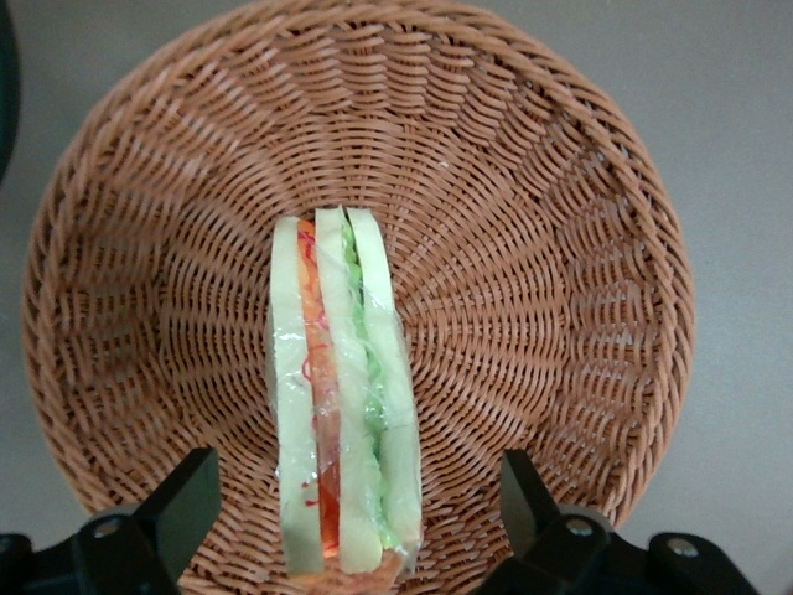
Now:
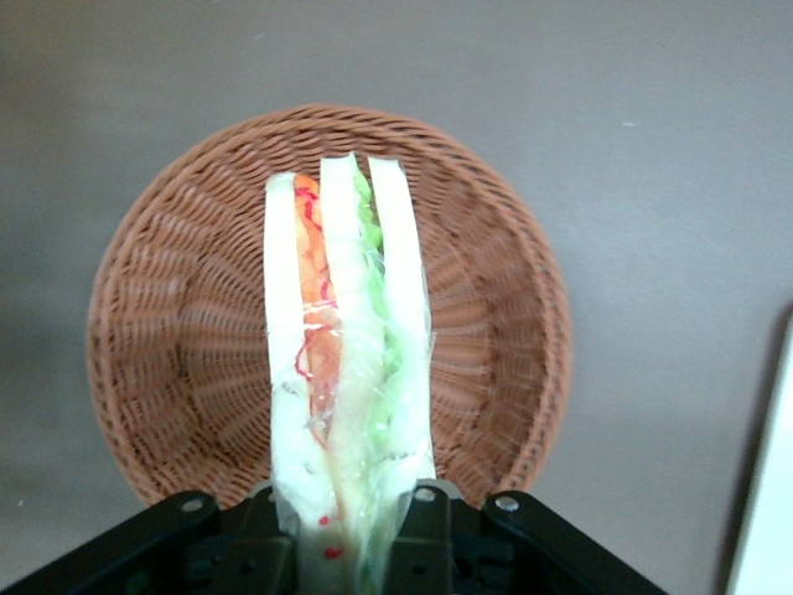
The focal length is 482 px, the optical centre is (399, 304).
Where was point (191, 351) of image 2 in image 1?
[181, 258]
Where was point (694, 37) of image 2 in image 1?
out of view
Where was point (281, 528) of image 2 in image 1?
on the gripper
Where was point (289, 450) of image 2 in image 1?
moved
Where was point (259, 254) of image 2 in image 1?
[320, 177]
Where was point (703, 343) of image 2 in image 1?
[774, 507]
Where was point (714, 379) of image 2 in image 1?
[765, 551]
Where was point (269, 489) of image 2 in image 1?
on the gripper
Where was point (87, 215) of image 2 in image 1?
[114, 19]
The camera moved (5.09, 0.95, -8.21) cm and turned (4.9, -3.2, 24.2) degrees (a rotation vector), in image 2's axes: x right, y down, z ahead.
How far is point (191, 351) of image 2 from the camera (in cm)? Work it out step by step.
Match in image 1: (181, 258)
Lens distortion: small
With the camera's turn undone = (181, 258) rotated by (-4.9, 3.2, -24.2) degrees = (220, 385)
Parallax in y = 385 - 351 = 34 px
Pixels from centre = 385 - 304 = 81 px
Depth = (focal length * move down - pixels from centre * move ahead) / parallax = (482 * 0.95 - 81 * (-8.21)) / 34 = (457.9 - (-665.01)) / 34 = 1122.91 / 34 = 33.0 cm
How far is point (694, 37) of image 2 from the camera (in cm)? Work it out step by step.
Match in image 1: out of view, so can't triangulate
Estimated depth ~ 33.4 cm
